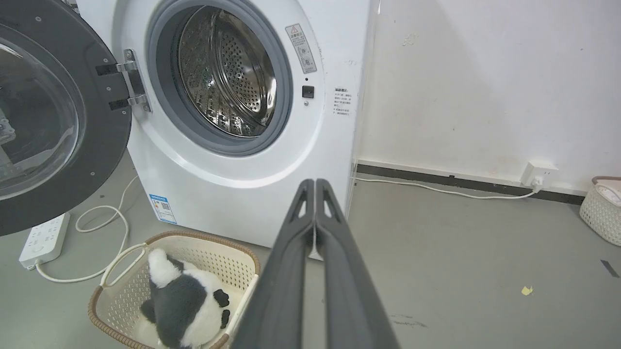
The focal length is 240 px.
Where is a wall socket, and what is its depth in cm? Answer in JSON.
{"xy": [540, 168], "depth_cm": 86.2}
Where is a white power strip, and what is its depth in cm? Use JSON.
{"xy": [46, 238], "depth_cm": 70.9}
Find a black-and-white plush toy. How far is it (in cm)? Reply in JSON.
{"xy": [186, 310], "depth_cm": 45.2}
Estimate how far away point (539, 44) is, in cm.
70.5
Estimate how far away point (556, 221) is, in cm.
83.5
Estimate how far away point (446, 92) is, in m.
0.845
